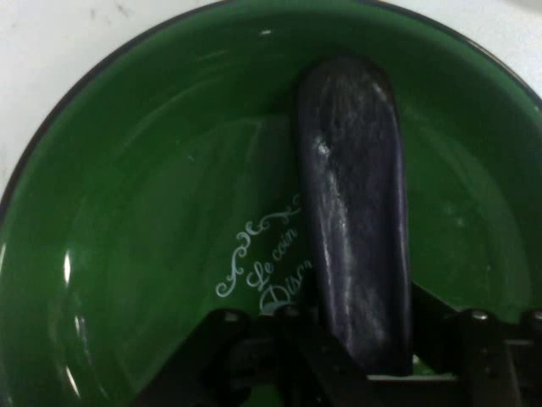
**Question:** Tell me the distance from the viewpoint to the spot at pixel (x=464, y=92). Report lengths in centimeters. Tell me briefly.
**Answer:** The spot at pixel (x=464, y=92) lies at roughly 20.0 centimeters from the camera.

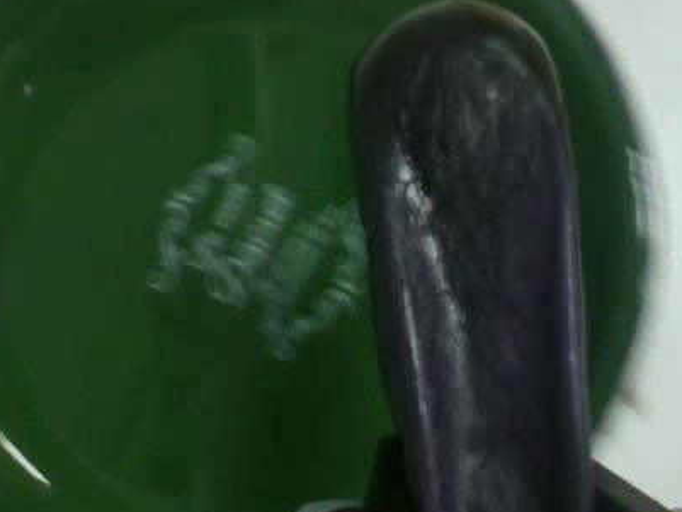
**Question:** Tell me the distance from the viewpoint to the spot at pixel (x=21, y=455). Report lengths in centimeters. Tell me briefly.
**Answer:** The spot at pixel (x=21, y=455) lies at roughly 30.0 centimeters from the camera.

